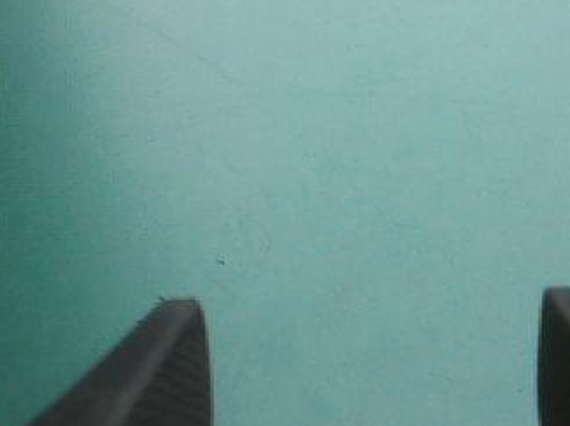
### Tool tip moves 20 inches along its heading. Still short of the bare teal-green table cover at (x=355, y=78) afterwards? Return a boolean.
False

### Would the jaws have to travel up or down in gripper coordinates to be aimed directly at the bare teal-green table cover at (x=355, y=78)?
Down

